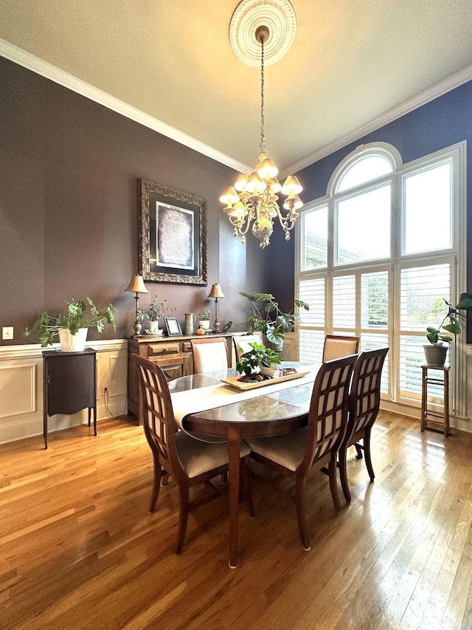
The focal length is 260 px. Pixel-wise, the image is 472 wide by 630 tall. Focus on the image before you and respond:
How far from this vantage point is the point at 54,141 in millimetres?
2795

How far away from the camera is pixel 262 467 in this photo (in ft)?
6.99

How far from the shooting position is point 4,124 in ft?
8.35

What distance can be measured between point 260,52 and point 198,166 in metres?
1.68

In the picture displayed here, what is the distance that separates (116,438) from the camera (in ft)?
8.72

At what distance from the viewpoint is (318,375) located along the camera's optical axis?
1353 millimetres

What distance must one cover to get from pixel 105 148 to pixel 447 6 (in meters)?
3.53

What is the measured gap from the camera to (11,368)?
2.56m

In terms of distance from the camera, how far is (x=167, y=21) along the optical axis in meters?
2.26

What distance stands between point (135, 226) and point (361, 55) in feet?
9.94

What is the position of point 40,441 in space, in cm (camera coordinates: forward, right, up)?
(259, -196, -126)

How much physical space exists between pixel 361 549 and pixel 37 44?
4.79 m

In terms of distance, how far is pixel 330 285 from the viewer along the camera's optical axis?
4.04 m

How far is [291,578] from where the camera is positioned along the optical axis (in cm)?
124

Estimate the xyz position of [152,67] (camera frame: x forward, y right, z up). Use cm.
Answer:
(270, -87, 258)

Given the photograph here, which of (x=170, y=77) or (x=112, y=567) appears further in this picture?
(x=170, y=77)

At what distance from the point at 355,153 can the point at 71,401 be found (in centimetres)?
478

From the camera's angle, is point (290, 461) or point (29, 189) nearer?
point (290, 461)

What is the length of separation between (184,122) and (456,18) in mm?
2885

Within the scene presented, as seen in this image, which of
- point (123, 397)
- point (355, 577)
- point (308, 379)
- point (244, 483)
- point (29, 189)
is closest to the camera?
point (355, 577)

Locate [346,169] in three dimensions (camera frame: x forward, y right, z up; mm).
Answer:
(3914, 1671, 2202)

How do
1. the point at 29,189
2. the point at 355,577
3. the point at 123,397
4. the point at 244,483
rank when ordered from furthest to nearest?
the point at 123,397
the point at 29,189
the point at 244,483
the point at 355,577

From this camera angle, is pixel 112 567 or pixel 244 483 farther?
pixel 244 483
